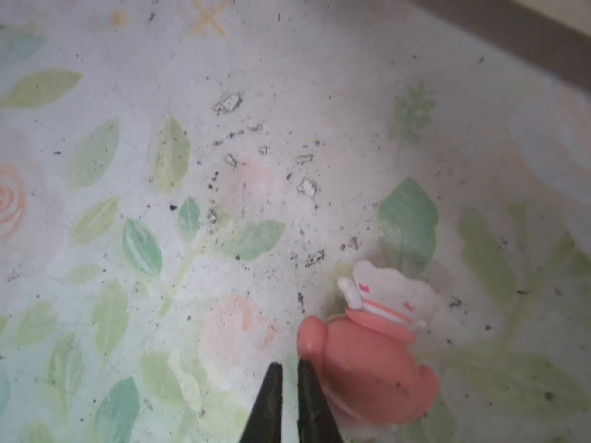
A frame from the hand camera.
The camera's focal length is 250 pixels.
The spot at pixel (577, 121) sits 13.3 cm from the camera.
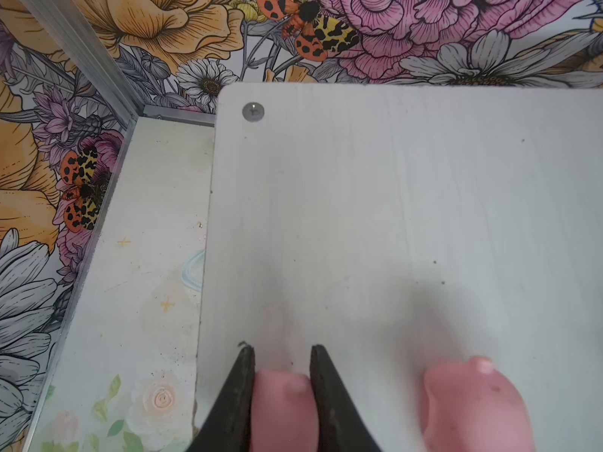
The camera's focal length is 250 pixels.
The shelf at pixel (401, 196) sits 13.2 cm from the camera.
